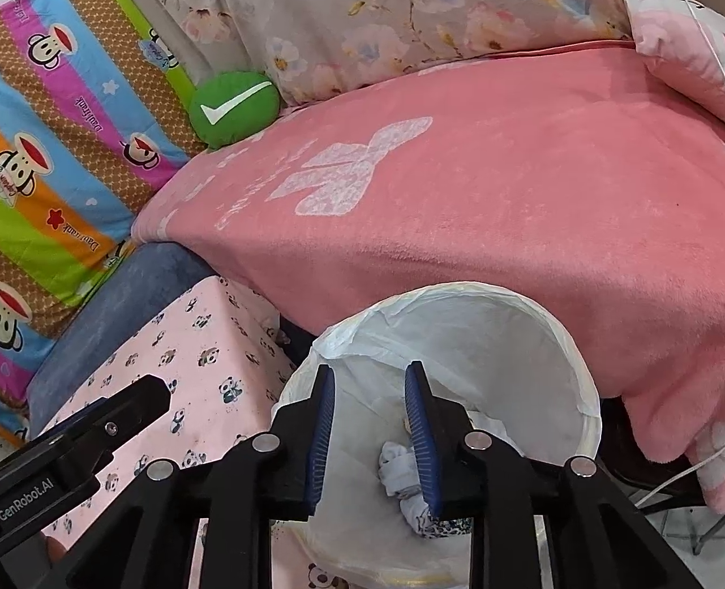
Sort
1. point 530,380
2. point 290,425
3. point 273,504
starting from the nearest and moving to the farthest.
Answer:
point 273,504
point 290,425
point 530,380

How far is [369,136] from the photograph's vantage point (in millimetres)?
564

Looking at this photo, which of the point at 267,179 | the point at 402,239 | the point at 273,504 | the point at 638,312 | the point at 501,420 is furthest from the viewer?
the point at 267,179

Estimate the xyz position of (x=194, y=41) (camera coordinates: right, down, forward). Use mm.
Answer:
(-617, -921, 925)

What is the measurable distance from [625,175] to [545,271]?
14.8 cm

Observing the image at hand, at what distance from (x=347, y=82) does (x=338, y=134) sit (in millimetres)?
471

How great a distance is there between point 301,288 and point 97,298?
837 millimetres

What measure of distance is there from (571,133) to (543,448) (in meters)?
0.355

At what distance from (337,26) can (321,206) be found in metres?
0.719

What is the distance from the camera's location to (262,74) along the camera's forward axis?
107.7cm

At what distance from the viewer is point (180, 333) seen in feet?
1.530

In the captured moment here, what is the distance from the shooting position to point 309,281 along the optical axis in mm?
482

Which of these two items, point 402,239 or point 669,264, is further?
point 402,239

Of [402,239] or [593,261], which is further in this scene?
[402,239]

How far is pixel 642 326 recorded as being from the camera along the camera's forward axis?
214 millimetres

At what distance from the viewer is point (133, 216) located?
39.56 inches

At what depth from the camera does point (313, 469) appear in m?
0.079

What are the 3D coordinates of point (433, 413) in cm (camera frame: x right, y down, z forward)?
(2.0, 3.4, 9.4)

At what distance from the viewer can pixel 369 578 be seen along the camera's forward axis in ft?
0.511

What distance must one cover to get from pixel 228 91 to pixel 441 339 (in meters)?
1.204

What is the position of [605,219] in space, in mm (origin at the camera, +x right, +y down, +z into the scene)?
(206, -63, 241)

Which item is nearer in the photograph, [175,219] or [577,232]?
[577,232]

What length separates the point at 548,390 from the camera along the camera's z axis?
262 mm
